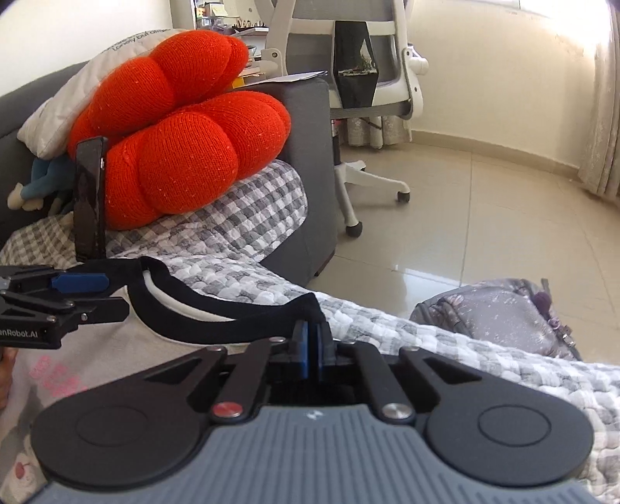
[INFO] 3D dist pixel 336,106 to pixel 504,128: 141.3 centimetres
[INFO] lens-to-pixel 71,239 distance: 34.5 centimetres
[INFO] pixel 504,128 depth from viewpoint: 140.1 centimetres
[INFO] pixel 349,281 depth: 79.5 centimetres
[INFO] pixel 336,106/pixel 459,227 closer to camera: Pixel 336,106
